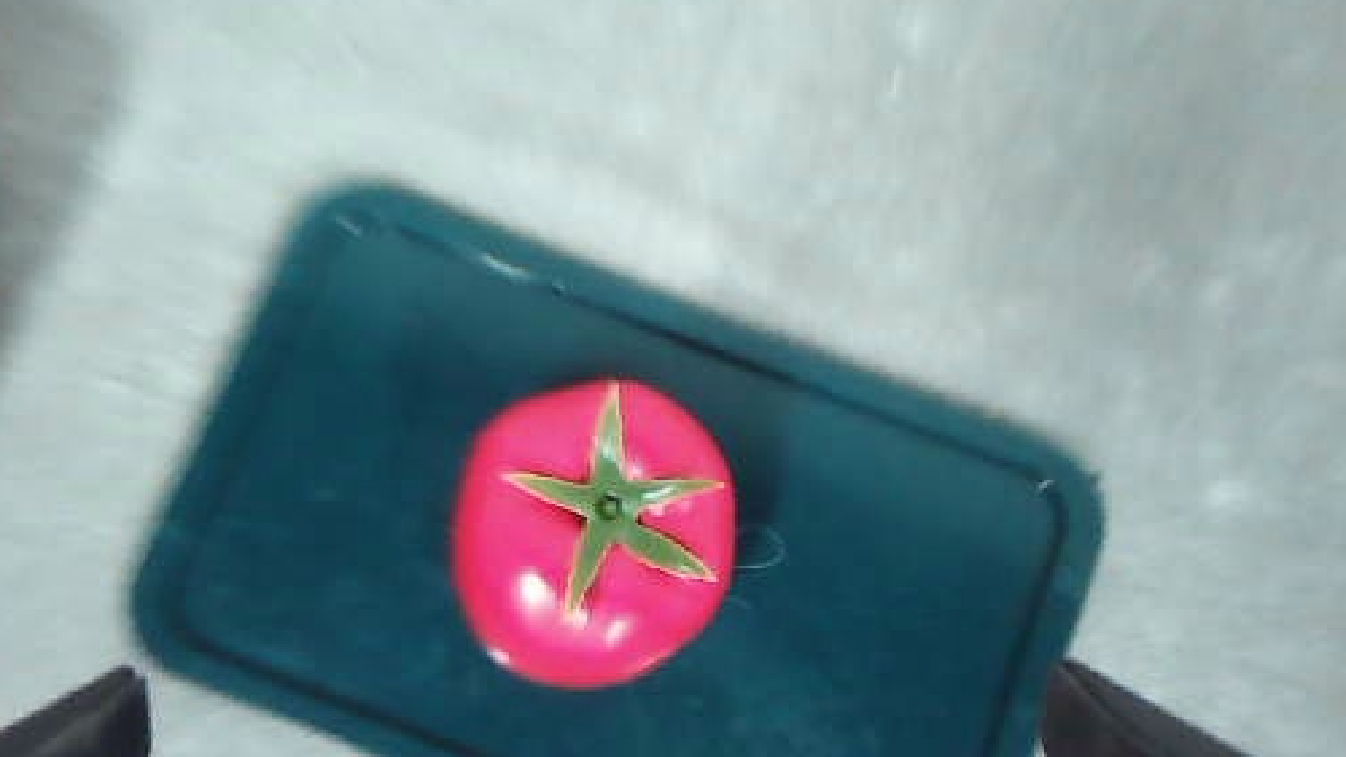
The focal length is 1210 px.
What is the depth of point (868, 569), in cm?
36.9
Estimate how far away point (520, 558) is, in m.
0.307
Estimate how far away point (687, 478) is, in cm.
30.8
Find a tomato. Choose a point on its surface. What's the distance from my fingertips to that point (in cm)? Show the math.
Where the fingertips would meet: at (604, 702), depth ≈ 12.3 cm
Tomato: at (593, 515), depth ≈ 30.4 cm
Forward = object depth − fingertip depth = 30.4 − 12.3 = 18.1 cm
Right of the fingertips ≈ -0.1 cm
Down from the fingertips ≈ -0.3 cm
Straight-line distance = √(forward² + right² + down²) = √(18.1² + (-0.1)² + (-0.3)²) = 18.1 cm
